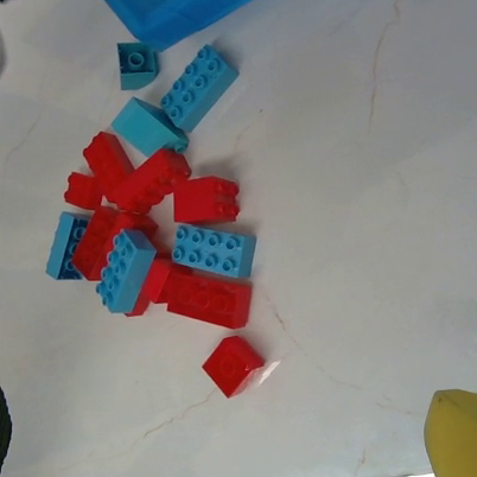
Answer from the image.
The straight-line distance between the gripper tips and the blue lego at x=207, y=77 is 32.2 centimetres.
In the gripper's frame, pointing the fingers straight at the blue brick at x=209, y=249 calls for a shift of 0.4 centimetres left and 9.3 centimetres down.
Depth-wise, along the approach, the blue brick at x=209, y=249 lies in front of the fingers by 24.9 centimetres.
